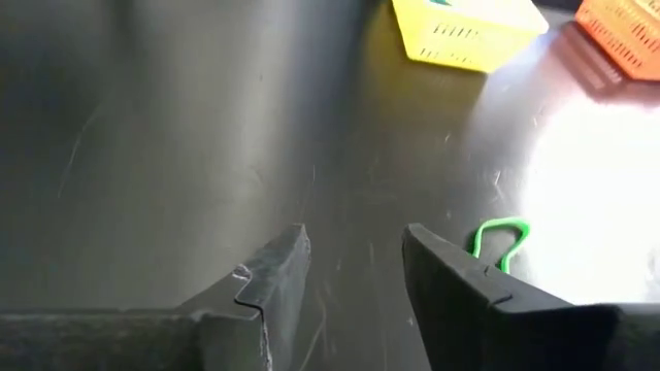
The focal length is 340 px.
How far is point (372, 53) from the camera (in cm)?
30.4
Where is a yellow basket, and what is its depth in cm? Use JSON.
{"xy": [464, 34], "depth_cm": 28.6}
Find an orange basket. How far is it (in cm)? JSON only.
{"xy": [620, 22], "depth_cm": 39.0}
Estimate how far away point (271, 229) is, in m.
0.189
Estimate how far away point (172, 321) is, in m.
0.034
